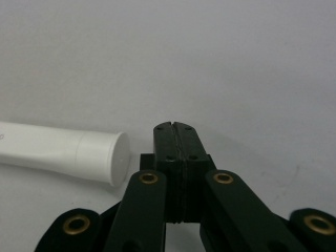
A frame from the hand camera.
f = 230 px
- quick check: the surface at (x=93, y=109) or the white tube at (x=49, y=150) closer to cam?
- the white tube at (x=49, y=150)
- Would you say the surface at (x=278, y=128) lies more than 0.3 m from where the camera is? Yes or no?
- no
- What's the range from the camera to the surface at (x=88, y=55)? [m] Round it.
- 0.16 m
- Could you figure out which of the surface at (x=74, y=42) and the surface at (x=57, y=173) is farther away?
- the surface at (x=74, y=42)
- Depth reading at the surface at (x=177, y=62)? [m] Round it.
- 0.16 m
